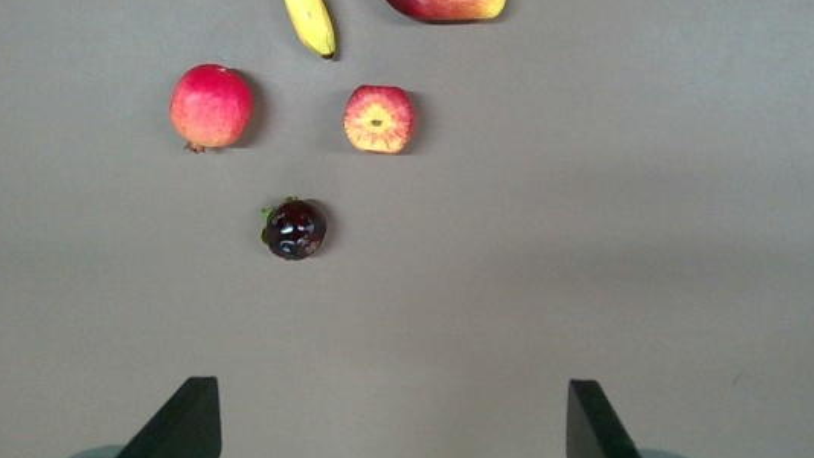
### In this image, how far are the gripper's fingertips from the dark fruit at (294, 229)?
approx 42.9 cm

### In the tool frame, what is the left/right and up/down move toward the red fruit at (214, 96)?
18.9 cm left and 11.1 cm up, then it's aligned.

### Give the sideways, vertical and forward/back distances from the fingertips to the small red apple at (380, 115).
Roughly 3.6 cm left, 9.4 cm up and 38.8 cm forward.

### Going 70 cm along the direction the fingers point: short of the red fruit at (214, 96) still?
No

